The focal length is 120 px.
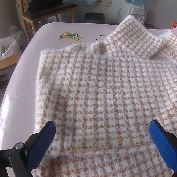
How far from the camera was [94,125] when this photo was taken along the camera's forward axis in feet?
0.471

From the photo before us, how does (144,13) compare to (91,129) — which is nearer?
(91,129)

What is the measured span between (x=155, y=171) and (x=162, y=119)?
0.075 m

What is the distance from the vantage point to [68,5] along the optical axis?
0.757 meters

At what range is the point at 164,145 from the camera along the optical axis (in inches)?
2.69

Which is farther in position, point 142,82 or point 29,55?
point 29,55

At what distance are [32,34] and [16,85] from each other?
117.7cm

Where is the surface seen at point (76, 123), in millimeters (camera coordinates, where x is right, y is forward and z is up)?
(-16, 144, -44)

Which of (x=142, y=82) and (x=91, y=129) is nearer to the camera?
(x=91, y=129)

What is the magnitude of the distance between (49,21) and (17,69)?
4.489 ft

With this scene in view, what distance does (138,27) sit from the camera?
0.820ft

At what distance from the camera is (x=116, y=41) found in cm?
23.8

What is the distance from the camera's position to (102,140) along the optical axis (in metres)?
0.127

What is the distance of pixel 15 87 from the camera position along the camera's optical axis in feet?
0.630

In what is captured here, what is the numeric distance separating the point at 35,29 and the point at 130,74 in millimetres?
801

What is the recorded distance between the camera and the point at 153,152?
0.393 ft

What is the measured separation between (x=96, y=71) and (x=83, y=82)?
0.029m

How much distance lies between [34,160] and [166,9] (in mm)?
2093

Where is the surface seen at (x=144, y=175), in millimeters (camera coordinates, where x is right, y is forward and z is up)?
(66, 104, -109)

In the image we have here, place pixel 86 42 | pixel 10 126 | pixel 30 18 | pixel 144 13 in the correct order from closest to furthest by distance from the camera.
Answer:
pixel 10 126 < pixel 86 42 < pixel 30 18 < pixel 144 13

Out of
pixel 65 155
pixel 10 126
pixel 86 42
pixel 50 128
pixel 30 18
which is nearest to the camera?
pixel 50 128

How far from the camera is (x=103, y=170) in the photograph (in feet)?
0.369

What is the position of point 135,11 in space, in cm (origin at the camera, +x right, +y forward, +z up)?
(53.9, 110.9, 93.6)
